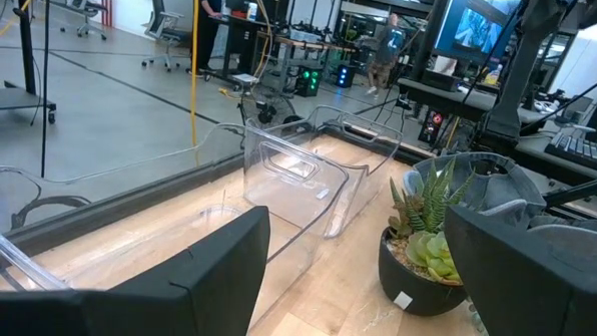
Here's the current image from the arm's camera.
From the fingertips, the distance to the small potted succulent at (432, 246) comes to 22cm.
